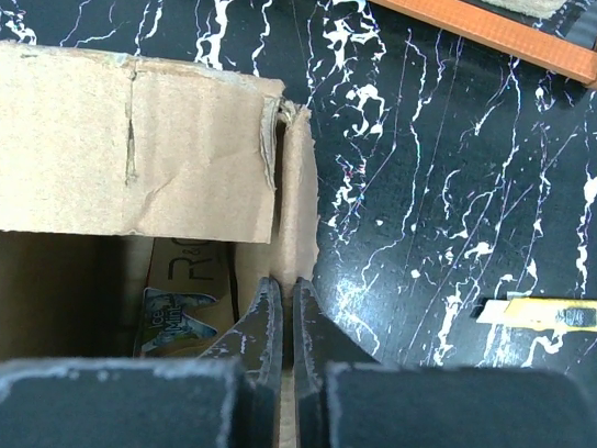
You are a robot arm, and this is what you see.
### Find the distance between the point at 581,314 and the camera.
Estimated at 31.9 cm.

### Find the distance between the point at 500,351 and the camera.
Estimated at 33.1 cm.

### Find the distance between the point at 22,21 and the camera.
Estimated at 35.7 cm.

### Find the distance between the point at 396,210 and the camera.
Estimated at 34.0 cm.

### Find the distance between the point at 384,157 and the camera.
Estimated at 34.2 cm.

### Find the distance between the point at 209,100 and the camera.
Estimated at 13.0 cm.

